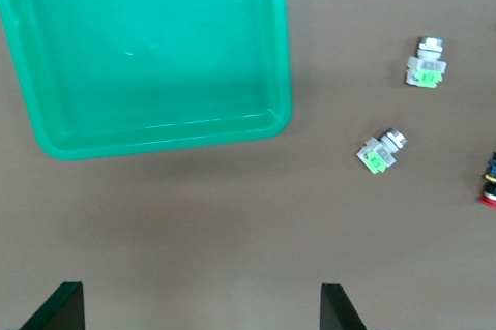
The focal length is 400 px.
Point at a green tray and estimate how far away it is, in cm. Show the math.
Location: (146, 32)
Edge pixels: (12, 53), (286, 23)
Size in pixels = sqrt((286 - 12)^2 + (53 - 23)^2) = 276 px
Actual size ≈ 33.0 cm
Depth = focal length * actual size / size in pixels = 400 * 33.0 / 276 = 47.8 cm
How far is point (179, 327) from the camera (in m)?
0.663
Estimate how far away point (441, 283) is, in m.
0.656
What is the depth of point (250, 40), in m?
0.512
